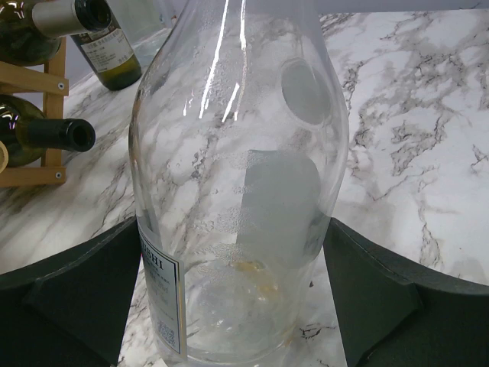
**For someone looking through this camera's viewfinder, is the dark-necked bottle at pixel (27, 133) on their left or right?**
left

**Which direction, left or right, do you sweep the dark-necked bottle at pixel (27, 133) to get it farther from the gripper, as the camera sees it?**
left

